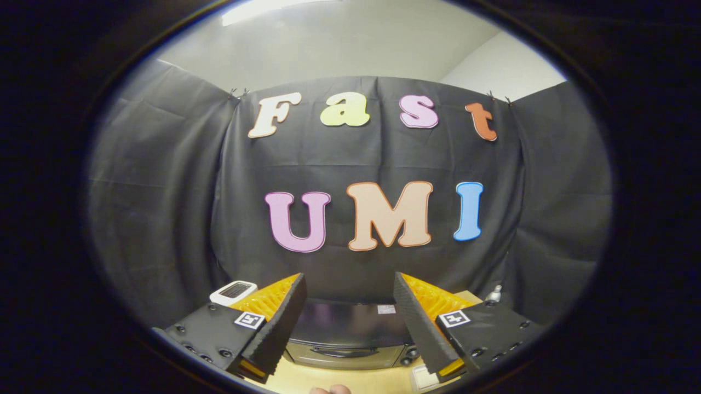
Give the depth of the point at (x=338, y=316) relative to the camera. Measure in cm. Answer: 42.2 centimetres
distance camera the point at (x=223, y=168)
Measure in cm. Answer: 75.2 centimetres
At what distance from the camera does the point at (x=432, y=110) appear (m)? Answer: 0.795 metres
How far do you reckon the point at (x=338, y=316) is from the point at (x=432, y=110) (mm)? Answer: 1141 millimetres
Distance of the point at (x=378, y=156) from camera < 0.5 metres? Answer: no
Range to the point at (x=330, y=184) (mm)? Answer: 767 millimetres
